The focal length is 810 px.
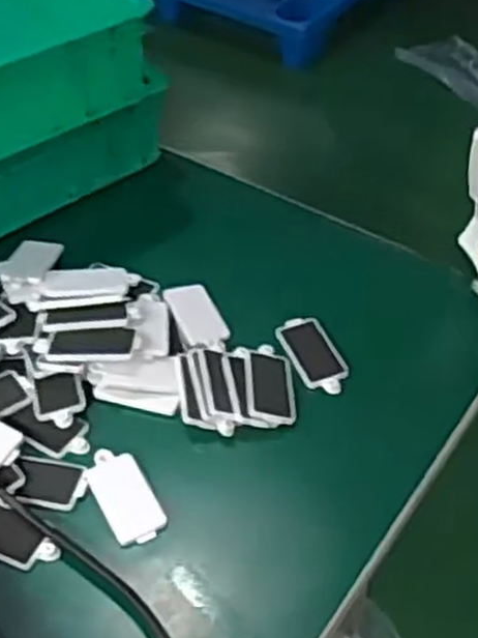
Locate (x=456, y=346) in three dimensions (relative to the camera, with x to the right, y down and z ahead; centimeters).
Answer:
(18.9, 2.4, 69.1)

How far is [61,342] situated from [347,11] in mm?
1870

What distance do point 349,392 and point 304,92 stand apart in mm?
1763

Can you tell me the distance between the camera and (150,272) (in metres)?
0.679

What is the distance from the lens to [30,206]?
26.75 inches

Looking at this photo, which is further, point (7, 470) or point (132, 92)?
point (132, 92)

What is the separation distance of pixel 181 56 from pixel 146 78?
1.964 meters

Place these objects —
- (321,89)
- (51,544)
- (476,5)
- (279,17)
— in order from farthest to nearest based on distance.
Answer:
(476,5)
(321,89)
(279,17)
(51,544)

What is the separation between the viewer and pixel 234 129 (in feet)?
8.103

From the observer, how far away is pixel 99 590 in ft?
1.533

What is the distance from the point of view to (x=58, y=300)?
0.612m

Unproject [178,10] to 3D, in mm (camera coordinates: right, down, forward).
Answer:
(-173, -902, 2511)

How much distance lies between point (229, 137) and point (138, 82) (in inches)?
72.43

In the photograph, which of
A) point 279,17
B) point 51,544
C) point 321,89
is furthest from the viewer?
point 321,89

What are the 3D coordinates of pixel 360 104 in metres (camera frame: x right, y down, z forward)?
(0.334, -0.581, 2.250)

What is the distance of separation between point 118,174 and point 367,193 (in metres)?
1.666

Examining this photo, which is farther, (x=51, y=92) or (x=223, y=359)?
(x=51, y=92)

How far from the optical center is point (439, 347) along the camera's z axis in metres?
0.694

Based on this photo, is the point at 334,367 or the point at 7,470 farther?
the point at 334,367

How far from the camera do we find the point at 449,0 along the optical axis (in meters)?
2.707

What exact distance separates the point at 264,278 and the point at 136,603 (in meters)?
0.319

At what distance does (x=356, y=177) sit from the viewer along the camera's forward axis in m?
2.302

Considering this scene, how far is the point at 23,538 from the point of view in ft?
1.603
